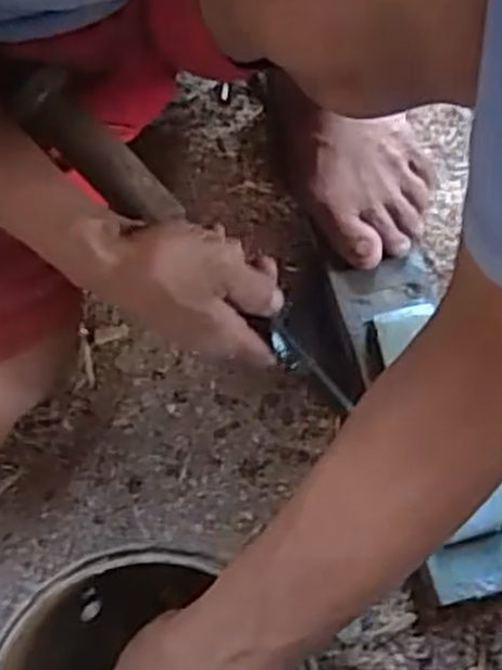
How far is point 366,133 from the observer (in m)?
0.629

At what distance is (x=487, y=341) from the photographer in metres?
0.314

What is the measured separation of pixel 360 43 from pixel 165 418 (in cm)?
38.1

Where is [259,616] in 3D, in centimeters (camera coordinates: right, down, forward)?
(0.4, 13.1, 37.0)

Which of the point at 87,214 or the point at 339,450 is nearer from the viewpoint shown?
the point at 339,450

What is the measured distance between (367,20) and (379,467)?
0.172 m

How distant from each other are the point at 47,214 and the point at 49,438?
232 millimetres

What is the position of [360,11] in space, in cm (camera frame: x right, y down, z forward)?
(3.9, -11.3, 30.0)

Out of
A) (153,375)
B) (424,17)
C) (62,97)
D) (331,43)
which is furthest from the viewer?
(153,375)

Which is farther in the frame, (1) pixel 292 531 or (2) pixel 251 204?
(2) pixel 251 204

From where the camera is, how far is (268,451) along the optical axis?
0.626m

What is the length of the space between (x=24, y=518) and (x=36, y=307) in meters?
0.182

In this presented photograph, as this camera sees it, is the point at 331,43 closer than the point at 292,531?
Yes

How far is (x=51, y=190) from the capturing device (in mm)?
464

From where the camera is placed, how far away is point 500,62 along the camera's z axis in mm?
263

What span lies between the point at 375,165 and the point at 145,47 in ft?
0.650

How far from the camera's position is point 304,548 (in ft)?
1.171

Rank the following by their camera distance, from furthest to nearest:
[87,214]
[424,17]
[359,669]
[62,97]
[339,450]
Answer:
[359,669], [62,97], [87,214], [339,450], [424,17]

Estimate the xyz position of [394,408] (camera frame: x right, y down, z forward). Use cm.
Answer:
(6.1, 3.2, 34.4)

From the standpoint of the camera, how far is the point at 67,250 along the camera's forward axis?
461 millimetres

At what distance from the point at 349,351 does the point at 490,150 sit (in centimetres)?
35.6

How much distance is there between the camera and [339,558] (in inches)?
13.63

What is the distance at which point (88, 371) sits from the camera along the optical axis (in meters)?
0.650
